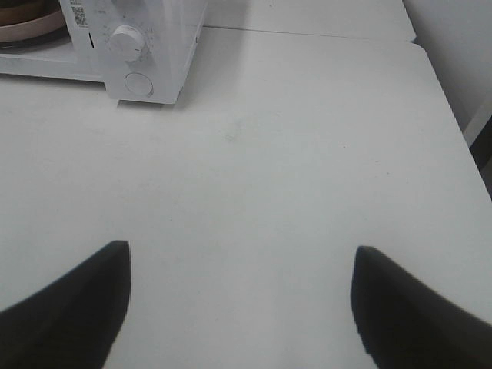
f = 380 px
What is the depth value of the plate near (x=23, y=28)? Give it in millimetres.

514 millimetres

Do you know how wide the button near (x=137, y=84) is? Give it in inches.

1.5 inches

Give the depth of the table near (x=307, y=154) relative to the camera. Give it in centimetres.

48.4 centimetres

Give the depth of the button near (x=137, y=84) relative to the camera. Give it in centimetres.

50.1 centimetres

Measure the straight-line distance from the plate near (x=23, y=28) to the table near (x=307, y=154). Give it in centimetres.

41.1 centimetres

